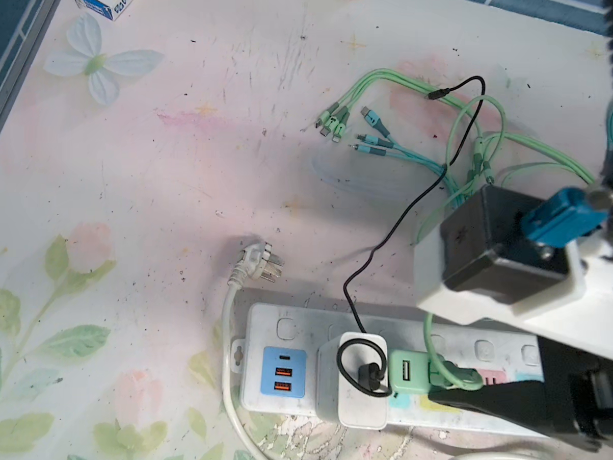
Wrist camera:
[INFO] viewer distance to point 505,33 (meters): 0.51
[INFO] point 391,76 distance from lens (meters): 0.44
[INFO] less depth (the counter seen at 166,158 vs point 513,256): point 513,256
